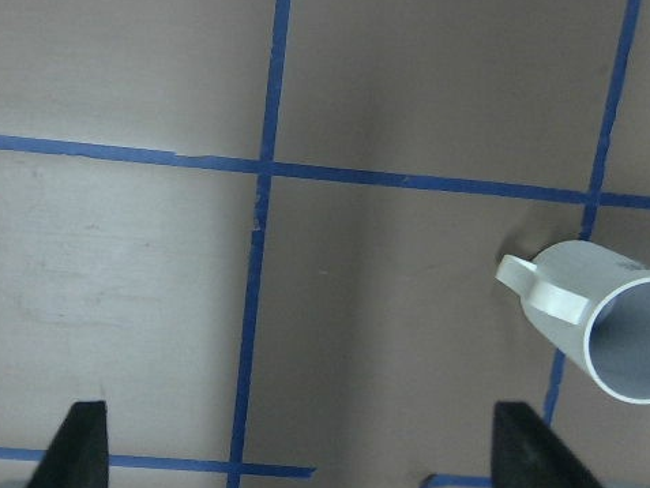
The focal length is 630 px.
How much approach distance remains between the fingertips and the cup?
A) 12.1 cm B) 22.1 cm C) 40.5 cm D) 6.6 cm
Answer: B
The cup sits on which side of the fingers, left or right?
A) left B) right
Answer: B
